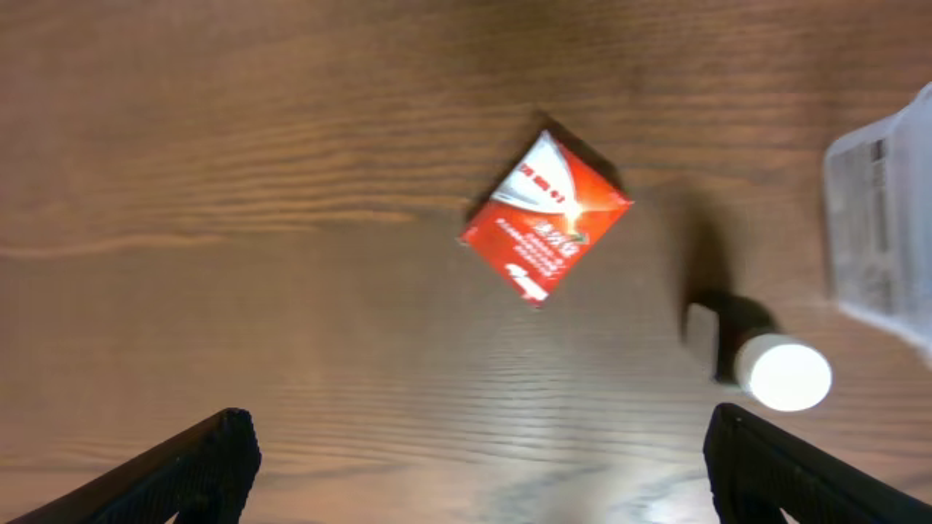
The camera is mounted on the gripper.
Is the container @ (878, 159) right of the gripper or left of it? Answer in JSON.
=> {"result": "right"}
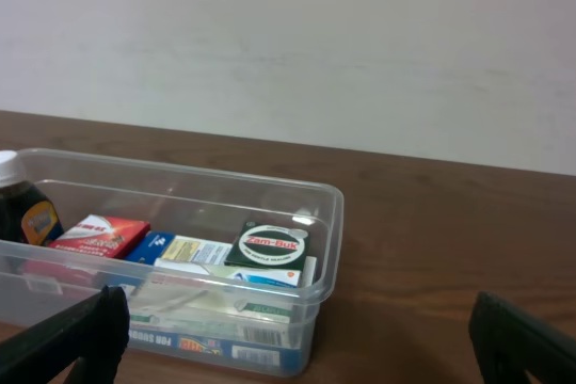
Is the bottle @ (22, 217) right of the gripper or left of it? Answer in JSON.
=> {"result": "left"}
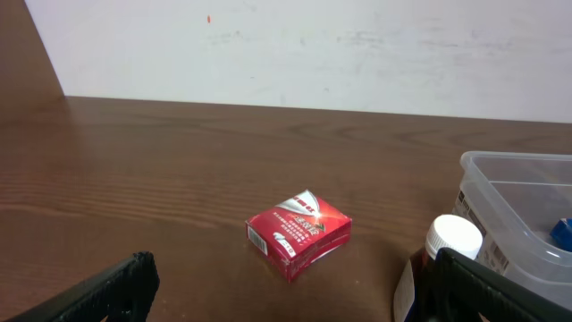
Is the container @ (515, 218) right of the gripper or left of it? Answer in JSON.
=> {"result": "right"}
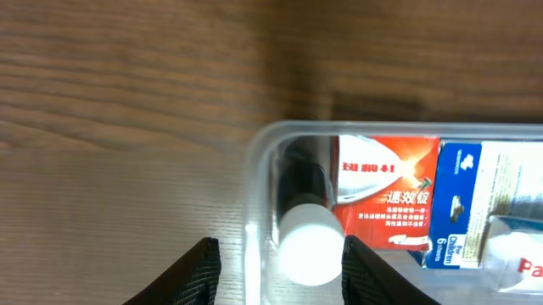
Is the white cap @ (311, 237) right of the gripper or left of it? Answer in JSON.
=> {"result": "right"}
